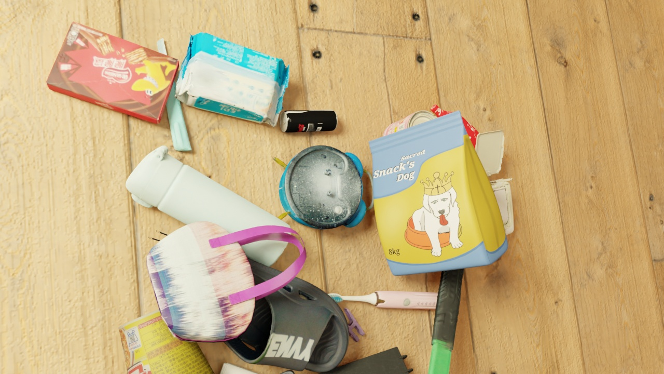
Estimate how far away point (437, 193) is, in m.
0.631
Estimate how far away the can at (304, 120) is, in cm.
70.0
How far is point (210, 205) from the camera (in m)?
0.574
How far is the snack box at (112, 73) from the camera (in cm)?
59.8
